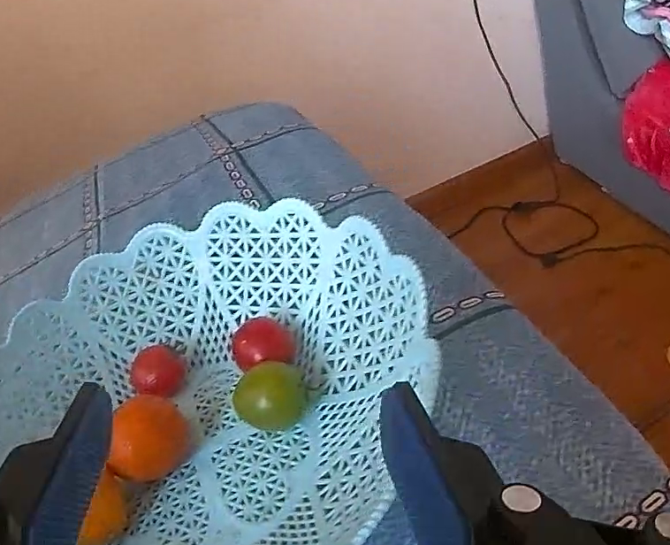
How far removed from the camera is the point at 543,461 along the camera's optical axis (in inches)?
7.36

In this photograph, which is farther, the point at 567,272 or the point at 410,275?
the point at 567,272

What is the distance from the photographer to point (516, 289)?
1253 mm

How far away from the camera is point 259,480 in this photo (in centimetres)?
20.5

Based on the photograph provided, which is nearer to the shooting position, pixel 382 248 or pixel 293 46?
pixel 382 248

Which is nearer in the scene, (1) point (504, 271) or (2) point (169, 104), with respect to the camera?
(2) point (169, 104)

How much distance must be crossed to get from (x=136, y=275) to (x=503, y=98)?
139.4 centimetres

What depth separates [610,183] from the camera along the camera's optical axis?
1.38 metres

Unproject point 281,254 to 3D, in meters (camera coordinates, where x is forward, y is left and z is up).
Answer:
(0.260, 0.026, 0.009)

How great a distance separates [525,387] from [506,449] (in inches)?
1.24

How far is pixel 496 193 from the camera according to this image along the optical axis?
1.54 meters

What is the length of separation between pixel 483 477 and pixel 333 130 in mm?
1274

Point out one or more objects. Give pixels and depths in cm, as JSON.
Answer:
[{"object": "basket", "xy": [337, 260], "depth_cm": 23.9}]

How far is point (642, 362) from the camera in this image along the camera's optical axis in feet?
3.29

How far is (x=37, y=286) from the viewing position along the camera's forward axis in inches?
14.42

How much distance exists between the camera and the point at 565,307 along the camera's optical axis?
46.27 inches

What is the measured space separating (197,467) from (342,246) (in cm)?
11.3

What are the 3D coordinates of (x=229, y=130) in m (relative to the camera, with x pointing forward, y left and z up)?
(0.477, 0.094, 0.129)
